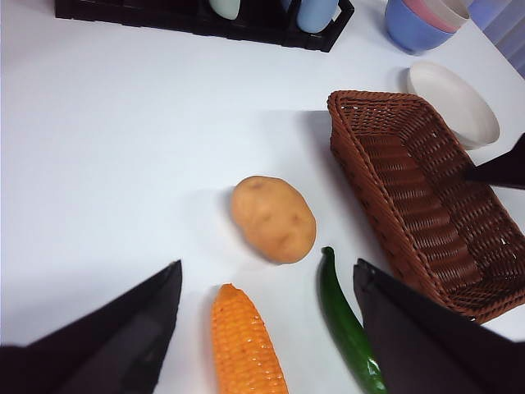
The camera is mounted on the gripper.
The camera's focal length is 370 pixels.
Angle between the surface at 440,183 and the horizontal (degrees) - 78 deg
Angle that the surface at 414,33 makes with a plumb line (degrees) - 16 deg
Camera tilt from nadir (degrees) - 40 deg
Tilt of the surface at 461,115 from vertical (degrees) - 90 deg
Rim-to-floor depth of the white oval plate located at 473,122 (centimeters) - 1.7 centimetres
